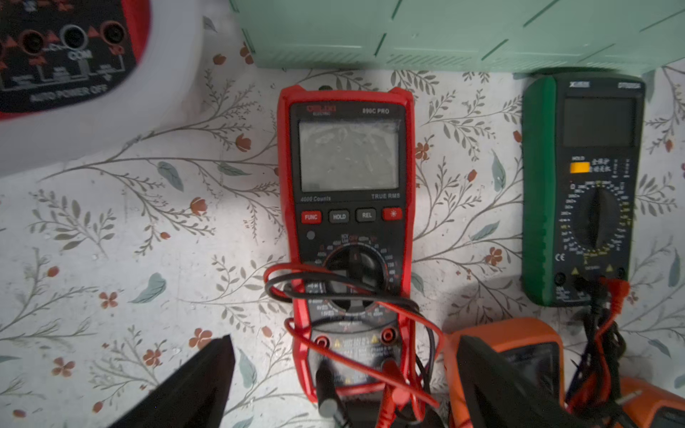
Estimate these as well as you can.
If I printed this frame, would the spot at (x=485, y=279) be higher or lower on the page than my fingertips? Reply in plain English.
The spot at (x=485, y=279) is higher in the frame.
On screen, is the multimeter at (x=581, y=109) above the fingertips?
Yes.
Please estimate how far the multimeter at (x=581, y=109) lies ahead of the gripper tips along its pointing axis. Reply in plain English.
Approximately 12.7 cm.
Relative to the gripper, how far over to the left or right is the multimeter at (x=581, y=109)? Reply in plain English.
Approximately 17.7 cm to the right.
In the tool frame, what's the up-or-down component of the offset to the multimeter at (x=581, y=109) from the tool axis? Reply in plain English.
Looks like 7.3 cm up.
